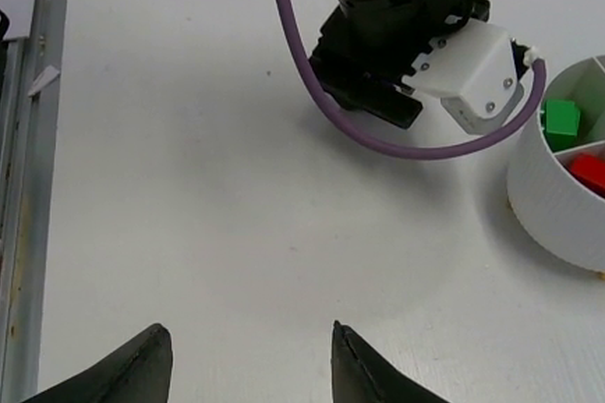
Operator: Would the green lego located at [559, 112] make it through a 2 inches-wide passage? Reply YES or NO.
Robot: YES
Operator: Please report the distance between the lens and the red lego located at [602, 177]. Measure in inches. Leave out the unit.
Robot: 13.9
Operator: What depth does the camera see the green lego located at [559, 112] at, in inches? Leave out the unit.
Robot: 14.9
